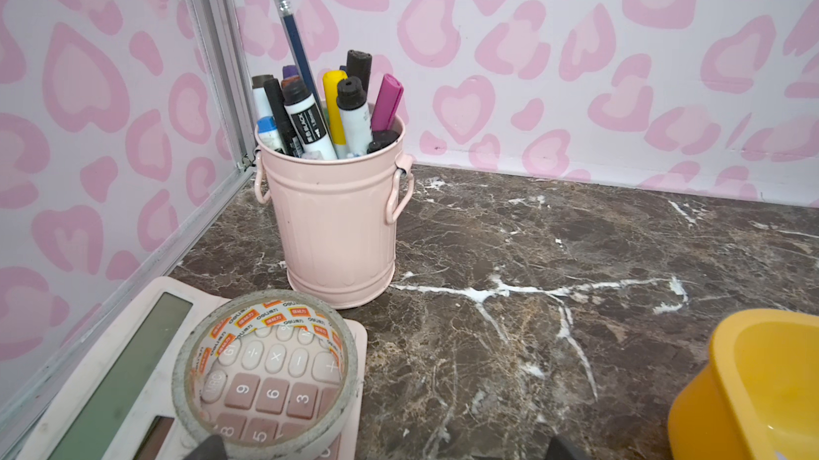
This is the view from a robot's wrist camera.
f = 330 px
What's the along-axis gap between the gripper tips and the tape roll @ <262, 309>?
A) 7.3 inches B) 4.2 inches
B
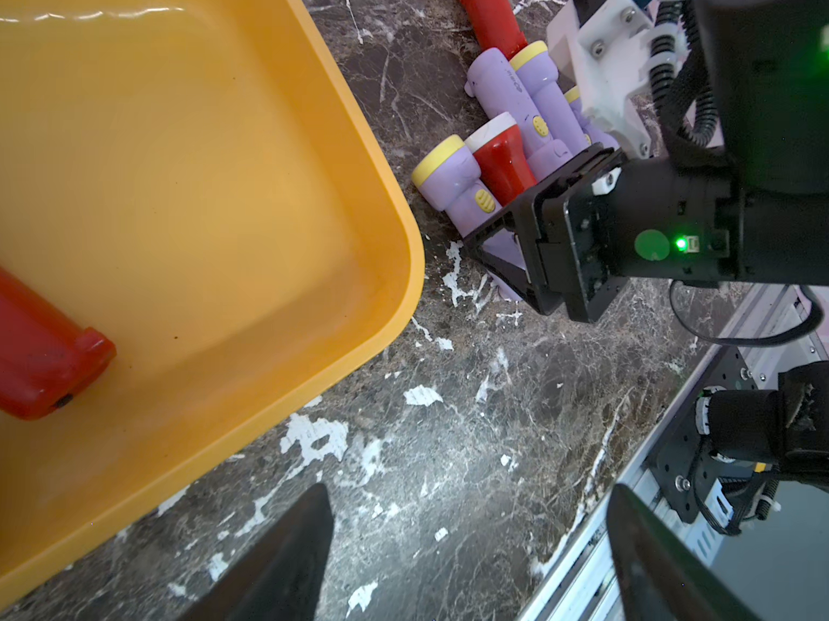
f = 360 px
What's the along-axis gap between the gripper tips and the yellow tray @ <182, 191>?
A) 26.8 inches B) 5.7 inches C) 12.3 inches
B
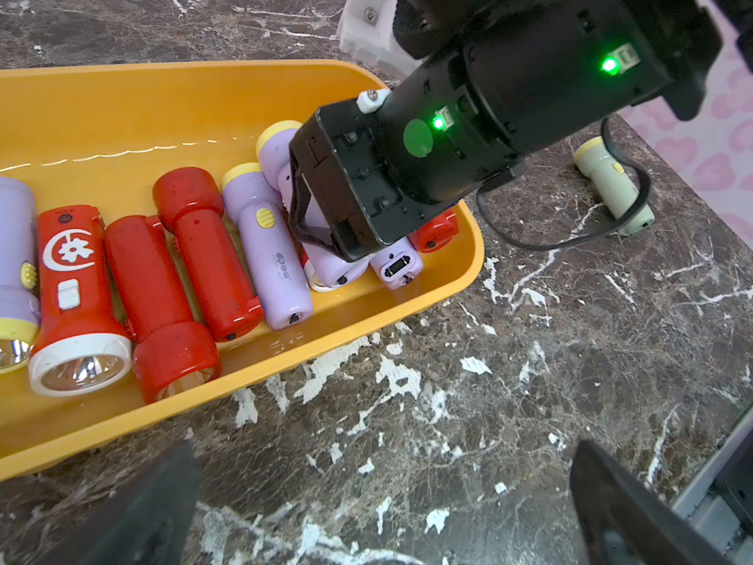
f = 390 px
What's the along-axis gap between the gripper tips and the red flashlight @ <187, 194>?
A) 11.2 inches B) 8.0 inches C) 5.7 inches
B
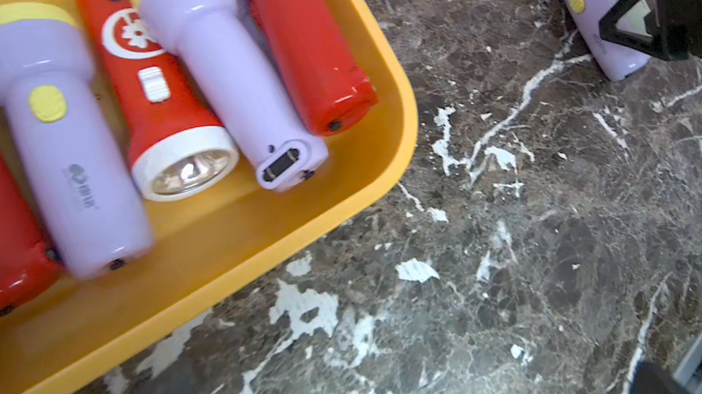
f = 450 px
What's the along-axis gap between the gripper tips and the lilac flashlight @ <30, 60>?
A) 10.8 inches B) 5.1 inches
B
